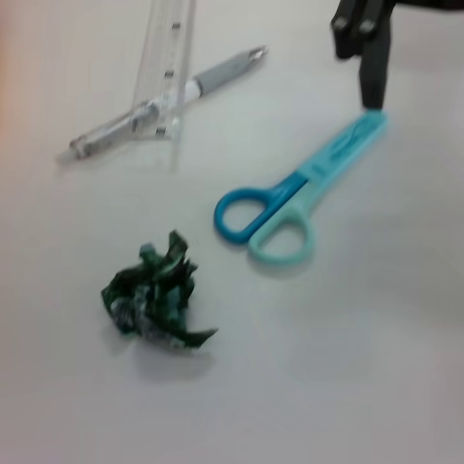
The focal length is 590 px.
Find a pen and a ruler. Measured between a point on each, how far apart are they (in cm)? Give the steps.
Pen: pixel (119, 129), depth ≈ 32.7 cm
Ruler: pixel (162, 75), depth ≈ 35.0 cm
Offset across the image ≈ 4.3 cm
Depth offset = 35.0 − 32.7 = 2.3 cm
Distance = √(offset across the image² + depth offset²) = √(4.3² + 2.3²) = 4.9 cm
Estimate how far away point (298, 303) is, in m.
0.277
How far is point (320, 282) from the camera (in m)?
0.282
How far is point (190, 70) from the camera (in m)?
0.360
